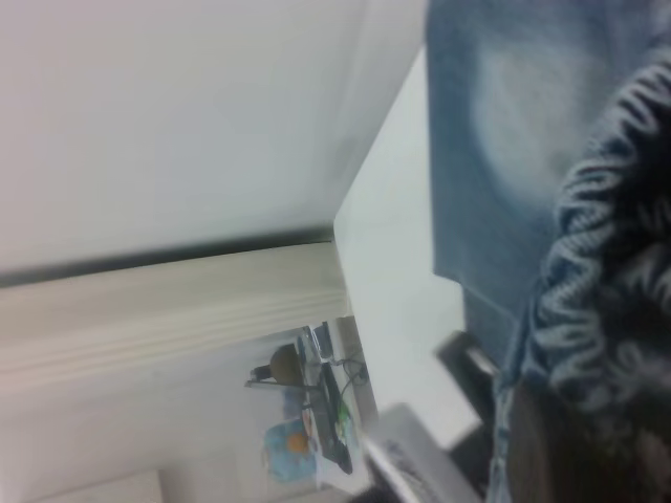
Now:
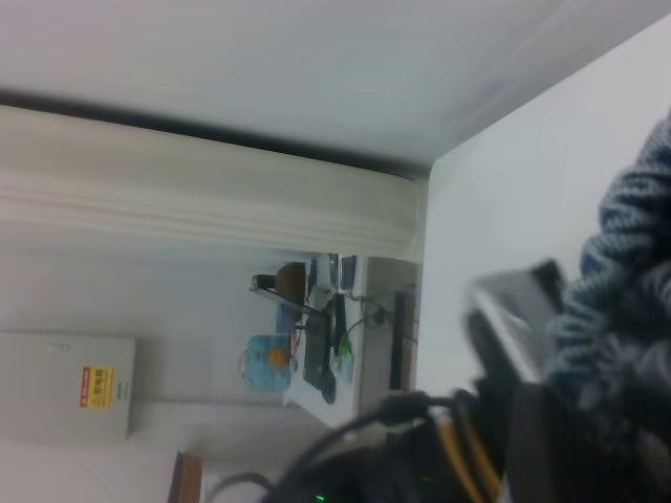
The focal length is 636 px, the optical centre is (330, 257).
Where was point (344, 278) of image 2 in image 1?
[321, 347]
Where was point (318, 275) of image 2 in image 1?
[305, 351]
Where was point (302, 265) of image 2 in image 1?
[292, 346]
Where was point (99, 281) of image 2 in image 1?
[104, 425]
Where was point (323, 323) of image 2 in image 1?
[321, 396]
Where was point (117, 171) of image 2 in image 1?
[48, 324]
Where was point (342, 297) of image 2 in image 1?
[327, 365]
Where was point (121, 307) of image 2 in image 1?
[132, 444]
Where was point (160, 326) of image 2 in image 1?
[176, 449]
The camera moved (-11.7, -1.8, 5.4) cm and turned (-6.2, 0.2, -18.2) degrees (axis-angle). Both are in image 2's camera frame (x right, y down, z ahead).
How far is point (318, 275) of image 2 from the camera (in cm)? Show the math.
In image 1: (305, 351)
Lens distortion: small
With the camera's turn undone = (305, 351) rotated by (6.2, -0.2, 18.2) degrees = (286, 270)
Disparity in x = 286 - 318 = -32 px
Pixels from centre = 286 - 330 = -44 px
Depth = (focal length × move right - pixels from centre × move ahead) / disparity = (636 × (-11.7) - (-44) × 5.4) / (-32) = (-7441.2 - (-237.6)) / (-32) = -7203.6 / (-32) = 225.1 cm
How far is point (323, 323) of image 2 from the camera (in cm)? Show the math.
In image 1: (321, 396)
Lens distortion: small
With the camera's turn undone = (321, 396) rotated by (6.2, -0.2, 18.2) degrees = (287, 317)
Disparity in x = 287 - 323 = -36 px
Pixels from centre = 287 - 330 = -43 px
Depth = (focal length × move right - pixels from centre × move ahead) / disparity = (636 × (-11.7) - (-43) × 5.4) / (-36) = (-7441.2 - (-232.2)) / (-36) = -7209 / (-36) = 200.2 cm
